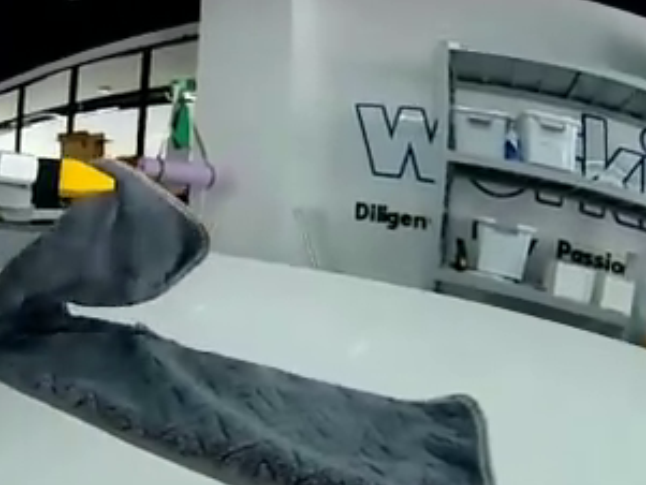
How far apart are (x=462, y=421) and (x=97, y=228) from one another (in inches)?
13.26

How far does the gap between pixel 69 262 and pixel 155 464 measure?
8.38 inches

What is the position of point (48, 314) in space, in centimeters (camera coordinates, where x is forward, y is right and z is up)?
(39.2, -27.4, -6.7)

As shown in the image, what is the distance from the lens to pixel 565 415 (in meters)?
0.433

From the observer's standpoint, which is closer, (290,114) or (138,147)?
(290,114)

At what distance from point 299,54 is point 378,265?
4.712 feet

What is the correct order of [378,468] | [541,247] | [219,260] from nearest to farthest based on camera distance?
[378,468]
[219,260]
[541,247]

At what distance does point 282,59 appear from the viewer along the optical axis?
2.810 meters

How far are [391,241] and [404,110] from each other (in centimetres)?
83.3

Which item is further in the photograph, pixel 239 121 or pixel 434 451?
pixel 239 121

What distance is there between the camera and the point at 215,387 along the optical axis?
12.51 inches

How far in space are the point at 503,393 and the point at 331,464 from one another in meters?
0.316

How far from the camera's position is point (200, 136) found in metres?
3.006

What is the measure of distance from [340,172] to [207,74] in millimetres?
1135

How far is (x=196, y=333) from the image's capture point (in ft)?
1.727

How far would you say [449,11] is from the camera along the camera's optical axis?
2664mm

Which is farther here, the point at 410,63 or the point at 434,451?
the point at 410,63

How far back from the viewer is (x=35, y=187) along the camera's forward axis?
0.302m

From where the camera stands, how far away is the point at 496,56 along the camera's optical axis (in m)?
2.088

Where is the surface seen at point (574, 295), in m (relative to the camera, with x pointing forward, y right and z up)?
(2.036, 1.288, -0.186)

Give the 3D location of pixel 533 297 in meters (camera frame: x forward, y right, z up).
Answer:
(2.032, 1.036, -0.208)

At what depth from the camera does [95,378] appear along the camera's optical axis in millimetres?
318

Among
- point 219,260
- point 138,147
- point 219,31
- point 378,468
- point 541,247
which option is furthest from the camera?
point 138,147
